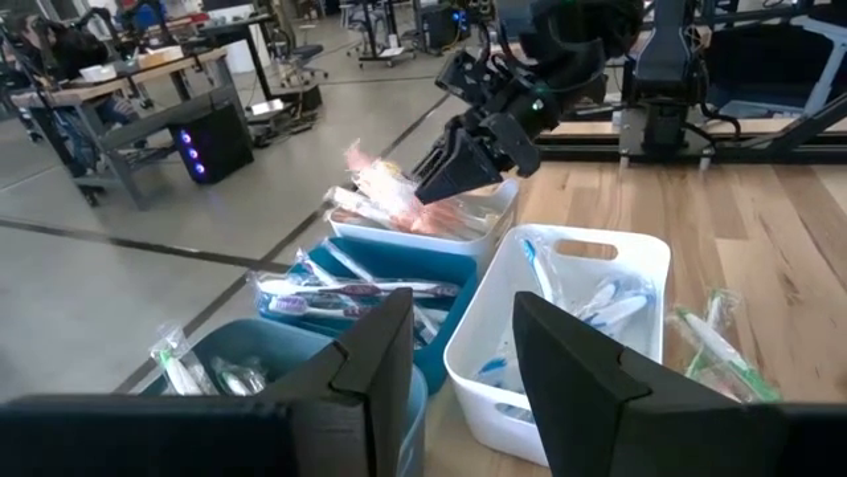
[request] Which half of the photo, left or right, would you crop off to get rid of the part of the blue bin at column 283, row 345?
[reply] Left
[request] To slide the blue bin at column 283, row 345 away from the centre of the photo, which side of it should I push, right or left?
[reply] Right
